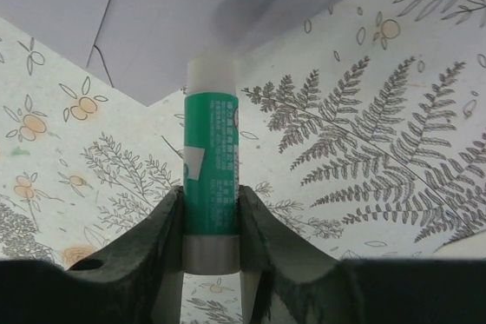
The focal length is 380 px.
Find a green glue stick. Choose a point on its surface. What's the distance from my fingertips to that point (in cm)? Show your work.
Where the fingertips would meet: pixel (211, 192), depth ≈ 14.9 cm
Green glue stick: pixel (211, 241), depth ≈ 12.1 cm
Ahead = object depth - fingertip depth = 12.1 - 14.9 = -2.8 cm
Right of the fingertips ≈ 0.0 cm
Down from the fingertips ≈ 1.3 cm
Straight-line distance = sqrt(ahead^2 + right^2 + down^2) = sqrt((-2.8)^2 + 0.0^2 + 1.3^2) = 3.1 cm
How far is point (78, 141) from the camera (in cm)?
20.7
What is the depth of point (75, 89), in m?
0.19
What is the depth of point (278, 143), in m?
0.19
